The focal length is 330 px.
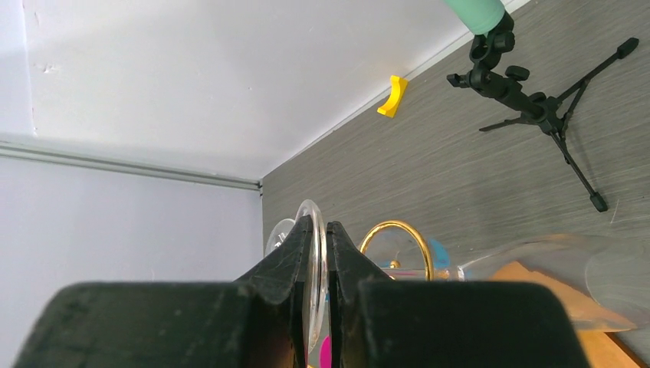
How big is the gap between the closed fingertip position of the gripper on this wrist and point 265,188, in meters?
0.947

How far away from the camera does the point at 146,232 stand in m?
0.924

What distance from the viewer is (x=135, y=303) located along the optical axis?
0.032 m

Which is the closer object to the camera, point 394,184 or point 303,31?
point 303,31

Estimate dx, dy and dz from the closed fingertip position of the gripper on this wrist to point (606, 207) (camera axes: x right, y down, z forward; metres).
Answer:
(0.319, 0.009, 0.220)

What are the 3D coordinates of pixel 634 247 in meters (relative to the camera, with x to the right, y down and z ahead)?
(0.327, 0.066, 0.349)

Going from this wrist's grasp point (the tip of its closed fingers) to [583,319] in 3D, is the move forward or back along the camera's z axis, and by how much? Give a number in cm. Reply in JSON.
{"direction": "forward", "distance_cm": 20.4}

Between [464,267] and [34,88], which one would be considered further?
[34,88]

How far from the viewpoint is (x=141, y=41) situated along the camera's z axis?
533mm

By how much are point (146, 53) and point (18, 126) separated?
1.377ft

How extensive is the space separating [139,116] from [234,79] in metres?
0.257

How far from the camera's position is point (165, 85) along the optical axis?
641mm

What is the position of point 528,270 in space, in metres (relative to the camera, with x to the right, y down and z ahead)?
(0.248, 0.105, 0.405)

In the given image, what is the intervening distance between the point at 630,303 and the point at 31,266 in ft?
3.550

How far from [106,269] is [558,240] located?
3.174 feet

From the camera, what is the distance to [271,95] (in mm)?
695

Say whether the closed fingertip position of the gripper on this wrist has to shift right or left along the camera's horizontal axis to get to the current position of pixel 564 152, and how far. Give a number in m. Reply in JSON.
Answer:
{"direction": "right", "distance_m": 0.284}

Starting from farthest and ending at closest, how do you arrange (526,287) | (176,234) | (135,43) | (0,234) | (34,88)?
(176,234) > (0,234) > (34,88) > (135,43) > (526,287)

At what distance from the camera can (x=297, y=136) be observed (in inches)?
34.20

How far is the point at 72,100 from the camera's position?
65.6 cm

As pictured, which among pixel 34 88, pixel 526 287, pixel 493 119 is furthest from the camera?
pixel 34 88

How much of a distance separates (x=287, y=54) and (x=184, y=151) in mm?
467

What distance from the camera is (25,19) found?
475mm

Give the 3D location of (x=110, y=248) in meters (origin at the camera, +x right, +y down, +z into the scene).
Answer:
(-0.566, 0.167, 0.861)

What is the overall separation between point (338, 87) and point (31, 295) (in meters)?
0.829

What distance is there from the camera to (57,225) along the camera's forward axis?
0.806 meters

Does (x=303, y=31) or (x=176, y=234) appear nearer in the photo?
(x=303, y=31)
